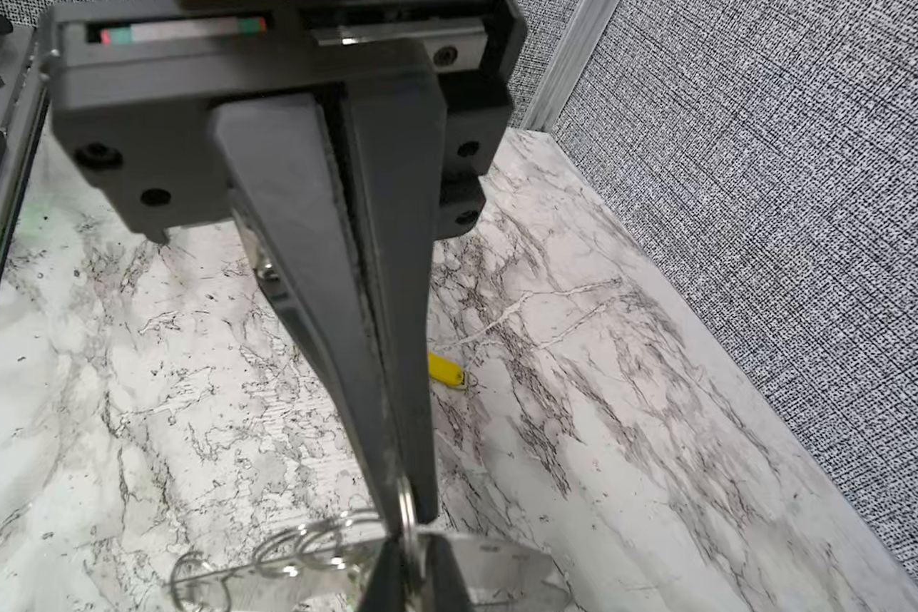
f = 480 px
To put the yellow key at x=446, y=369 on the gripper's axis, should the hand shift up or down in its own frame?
Down
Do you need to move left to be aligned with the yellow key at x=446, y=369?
No
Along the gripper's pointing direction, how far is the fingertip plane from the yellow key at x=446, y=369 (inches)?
10.9 in
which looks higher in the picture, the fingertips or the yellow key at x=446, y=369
The yellow key at x=446, y=369
